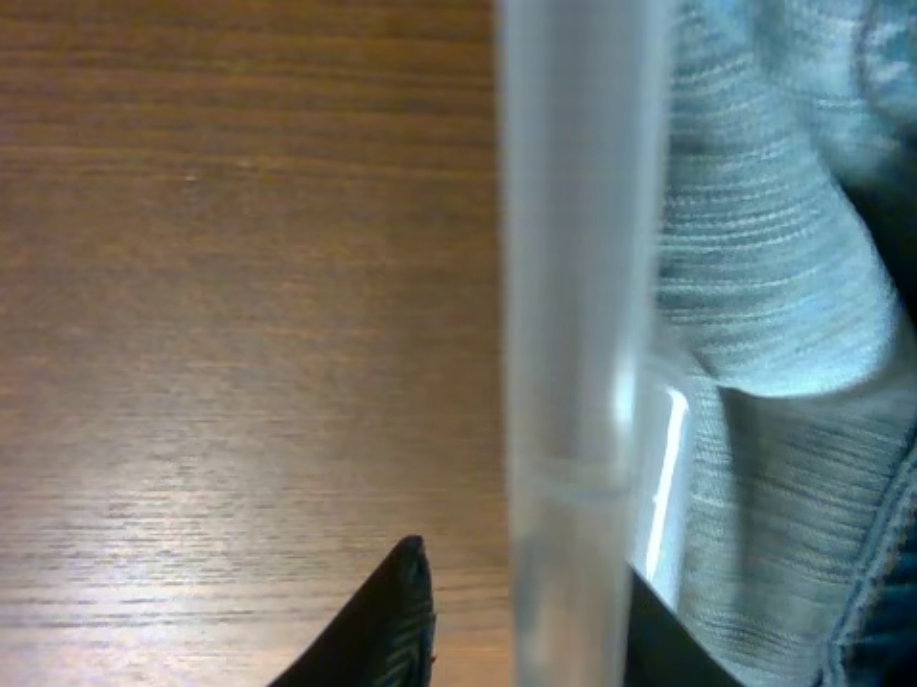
Question: How do I reposition the tool tip sideways and up or down so it's aimed at the denim @ (x=777, y=288)? Use inches. No need to be exact. Leave out the unit. Use signs: + is right and down.
Answer: (3, 0)

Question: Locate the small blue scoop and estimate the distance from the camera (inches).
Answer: not visible

